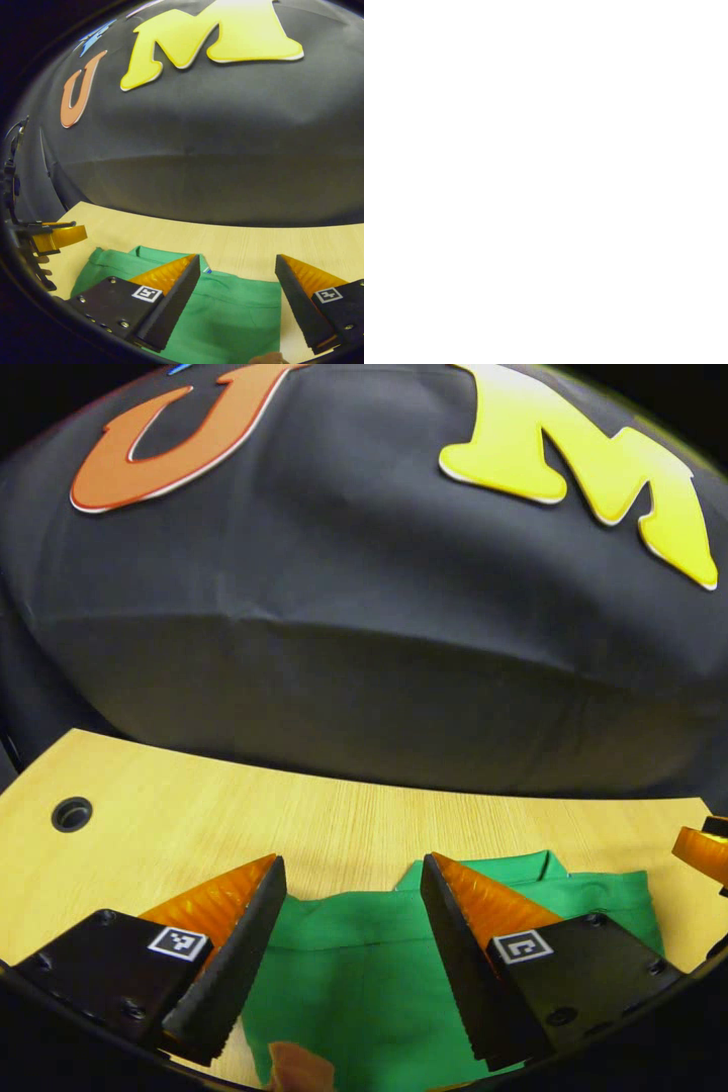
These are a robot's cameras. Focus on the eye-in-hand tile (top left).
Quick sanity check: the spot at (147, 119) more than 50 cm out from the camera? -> Nope
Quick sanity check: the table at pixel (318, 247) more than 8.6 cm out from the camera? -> Yep
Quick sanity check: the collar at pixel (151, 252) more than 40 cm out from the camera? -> Nope
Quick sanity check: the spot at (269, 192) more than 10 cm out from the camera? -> Yep
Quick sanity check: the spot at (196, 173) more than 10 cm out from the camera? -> Yep
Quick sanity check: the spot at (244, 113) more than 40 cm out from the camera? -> Nope
